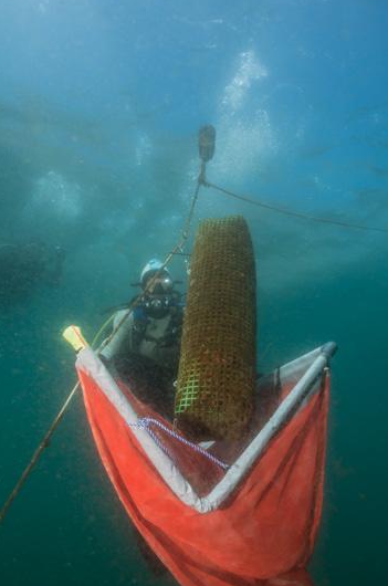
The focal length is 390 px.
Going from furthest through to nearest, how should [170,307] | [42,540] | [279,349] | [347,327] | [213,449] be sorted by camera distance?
1. [279,349]
2. [347,327]
3. [42,540]
4. [170,307]
5. [213,449]

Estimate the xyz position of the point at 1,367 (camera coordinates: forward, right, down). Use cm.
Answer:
(5711, -2777, 1102)

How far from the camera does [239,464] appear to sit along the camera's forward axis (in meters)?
1.95

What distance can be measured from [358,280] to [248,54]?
25.2m

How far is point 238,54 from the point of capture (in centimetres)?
1409

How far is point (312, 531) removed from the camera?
100 inches

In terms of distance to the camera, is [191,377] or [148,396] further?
[148,396]

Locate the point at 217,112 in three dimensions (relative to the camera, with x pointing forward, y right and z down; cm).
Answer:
(1648, 99, -736)

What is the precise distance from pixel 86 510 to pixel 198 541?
30414mm

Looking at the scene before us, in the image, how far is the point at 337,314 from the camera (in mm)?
48073

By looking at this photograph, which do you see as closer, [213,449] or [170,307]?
[213,449]

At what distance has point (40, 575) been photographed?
18.8 metres

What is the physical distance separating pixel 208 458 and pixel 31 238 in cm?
2643

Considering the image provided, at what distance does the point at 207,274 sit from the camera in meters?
2.49

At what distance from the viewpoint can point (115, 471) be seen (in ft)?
8.84

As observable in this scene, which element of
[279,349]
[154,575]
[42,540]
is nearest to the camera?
[154,575]

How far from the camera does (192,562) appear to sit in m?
2.42

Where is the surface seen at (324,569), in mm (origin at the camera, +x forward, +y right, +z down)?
(18815, 6815, 14506)

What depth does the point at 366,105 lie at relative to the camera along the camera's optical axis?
52.6 ft

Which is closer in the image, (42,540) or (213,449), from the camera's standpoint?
(213,449)

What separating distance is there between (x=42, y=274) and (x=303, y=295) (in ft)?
84.5

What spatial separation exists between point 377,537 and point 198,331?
27.7 metres

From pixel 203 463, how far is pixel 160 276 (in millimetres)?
3158
